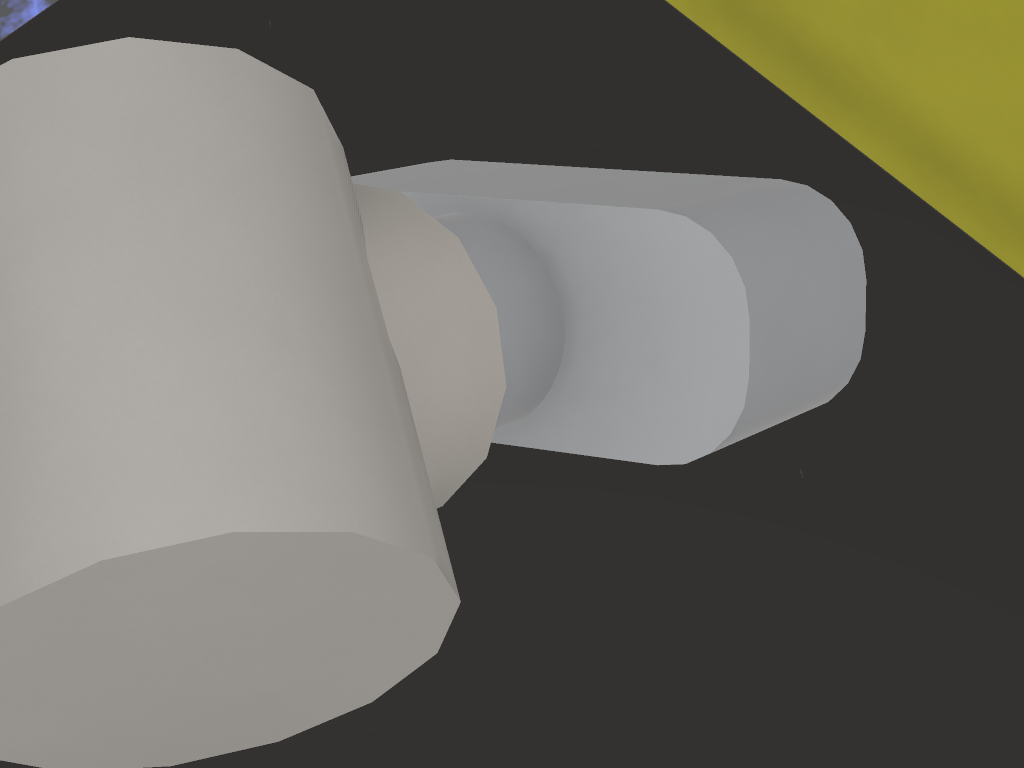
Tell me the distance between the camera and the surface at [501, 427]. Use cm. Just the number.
54.4
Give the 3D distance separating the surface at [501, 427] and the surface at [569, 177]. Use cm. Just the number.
7.5
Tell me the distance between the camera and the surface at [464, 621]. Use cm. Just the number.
103.6
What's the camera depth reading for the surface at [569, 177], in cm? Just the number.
58.4
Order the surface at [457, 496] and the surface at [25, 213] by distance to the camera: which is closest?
surface at [25, 213]
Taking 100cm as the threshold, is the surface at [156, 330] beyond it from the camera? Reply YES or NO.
NO
